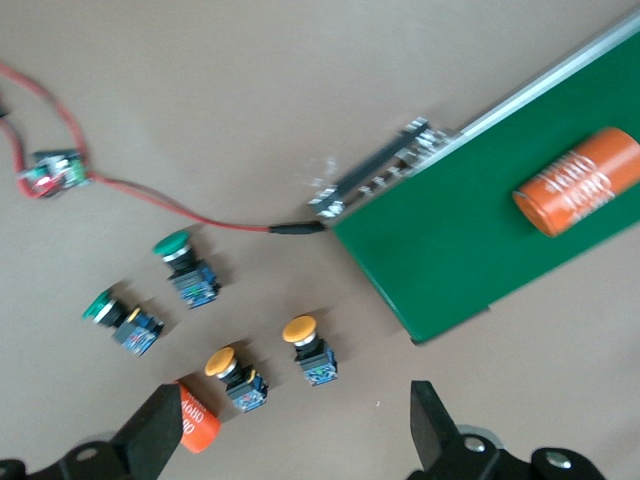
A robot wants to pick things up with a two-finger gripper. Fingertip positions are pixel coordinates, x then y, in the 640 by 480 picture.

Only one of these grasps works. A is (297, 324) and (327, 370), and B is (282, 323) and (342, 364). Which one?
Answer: B

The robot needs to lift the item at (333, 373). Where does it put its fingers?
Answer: [[288, 353], [334, 337]]

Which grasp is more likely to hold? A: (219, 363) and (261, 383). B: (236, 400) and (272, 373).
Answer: B

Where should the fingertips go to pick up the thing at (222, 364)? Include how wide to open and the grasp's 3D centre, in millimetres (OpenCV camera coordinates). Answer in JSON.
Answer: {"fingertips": [[214, 384], [263, 356]], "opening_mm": 77, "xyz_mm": [-103, 153, 468]}

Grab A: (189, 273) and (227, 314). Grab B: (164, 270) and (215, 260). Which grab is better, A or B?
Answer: B

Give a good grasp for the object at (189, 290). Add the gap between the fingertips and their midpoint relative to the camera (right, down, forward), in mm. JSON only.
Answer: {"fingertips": [[166, 275], [213, 257]], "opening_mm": 58, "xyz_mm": [-145, 24, 419]}

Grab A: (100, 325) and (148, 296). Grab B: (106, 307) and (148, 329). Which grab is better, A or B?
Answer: A

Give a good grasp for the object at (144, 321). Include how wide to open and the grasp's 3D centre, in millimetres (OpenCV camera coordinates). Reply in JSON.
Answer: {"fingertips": [[92, 296], [161, 339]], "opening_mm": 90, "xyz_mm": [-225, 86, 444]}

